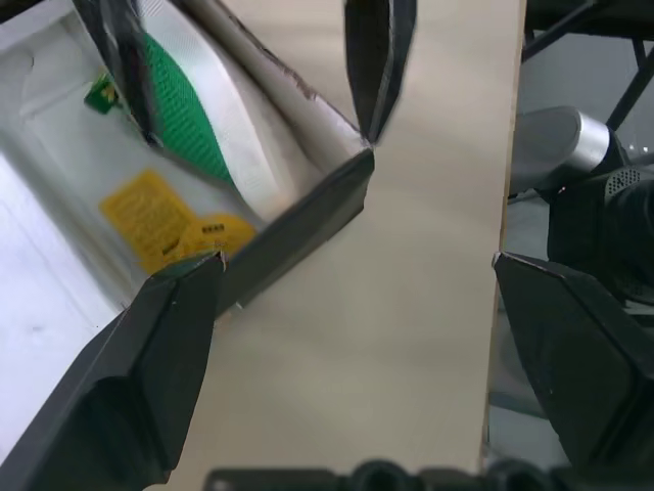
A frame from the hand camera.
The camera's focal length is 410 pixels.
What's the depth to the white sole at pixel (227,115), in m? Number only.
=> 0.169
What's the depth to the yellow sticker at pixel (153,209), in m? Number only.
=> 0.201
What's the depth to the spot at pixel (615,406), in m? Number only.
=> 0.063
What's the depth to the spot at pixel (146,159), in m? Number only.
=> 0.207
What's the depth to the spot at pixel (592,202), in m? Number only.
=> 0.354
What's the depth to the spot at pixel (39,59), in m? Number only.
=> 0.216
